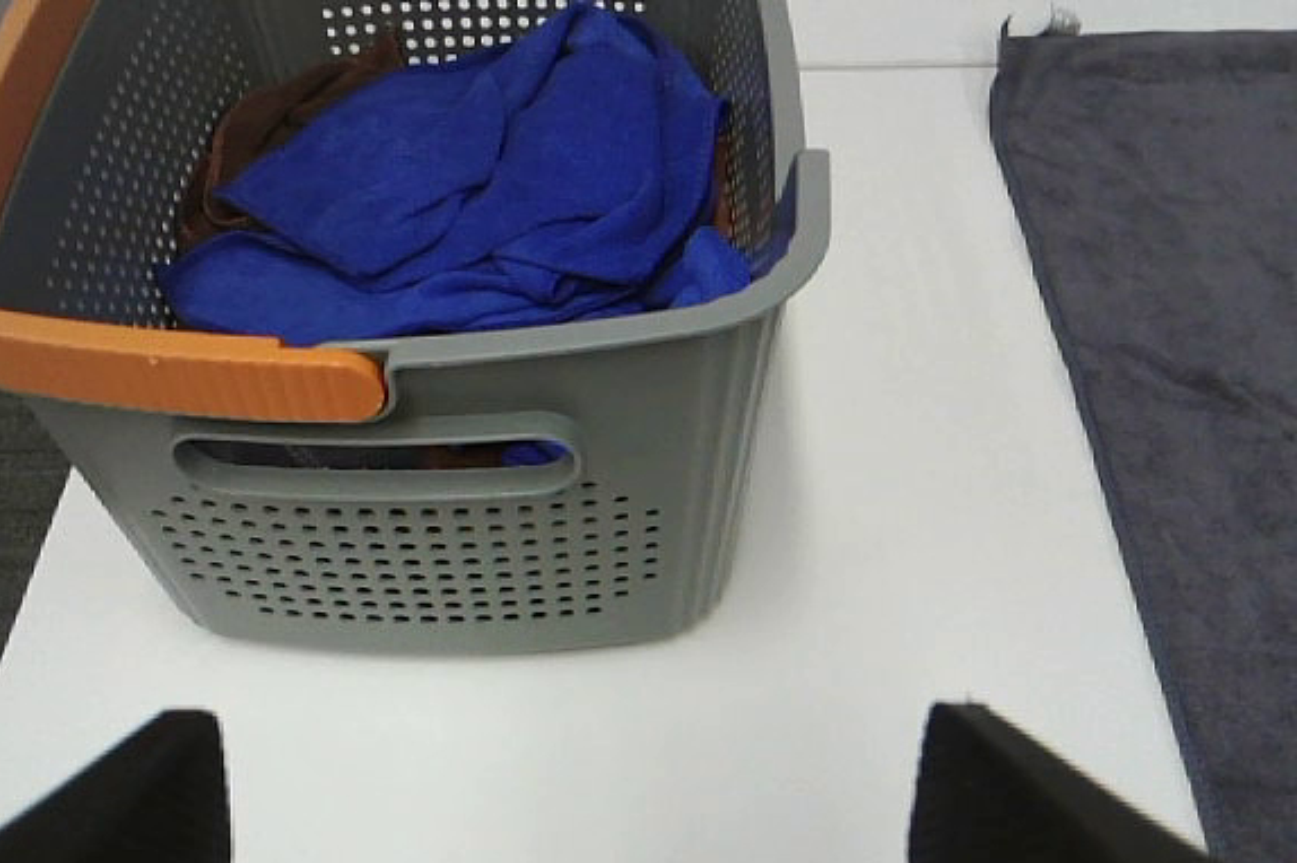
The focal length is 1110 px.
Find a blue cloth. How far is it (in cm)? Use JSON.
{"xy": [525, 181], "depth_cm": 51.4}
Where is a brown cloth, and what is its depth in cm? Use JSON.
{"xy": [281, 111], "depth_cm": 54.9}
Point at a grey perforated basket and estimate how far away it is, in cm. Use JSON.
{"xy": [606, 543], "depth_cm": 37.4}
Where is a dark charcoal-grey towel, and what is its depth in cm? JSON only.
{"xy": [1144, 145], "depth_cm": 62.3}
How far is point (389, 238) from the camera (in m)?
0.505
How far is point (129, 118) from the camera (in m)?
0.458
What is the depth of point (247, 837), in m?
0.405
